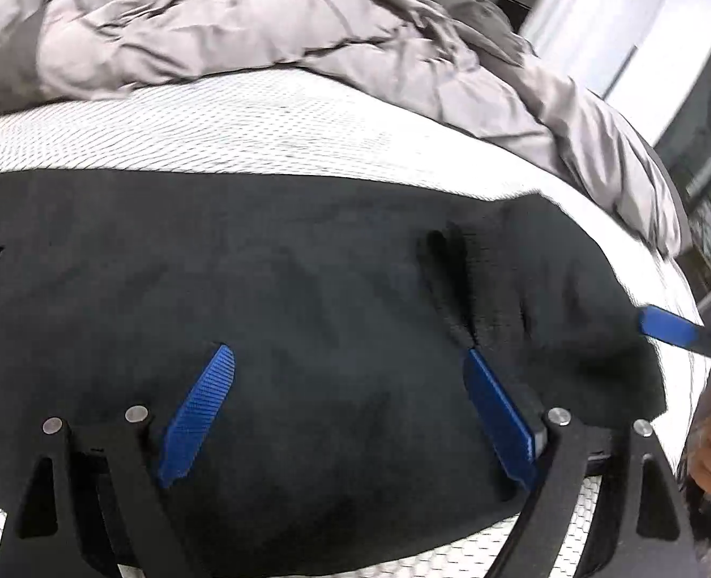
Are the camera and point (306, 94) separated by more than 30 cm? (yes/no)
Yes

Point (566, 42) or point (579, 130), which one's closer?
Point (579, 130)

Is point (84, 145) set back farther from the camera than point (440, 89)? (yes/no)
No

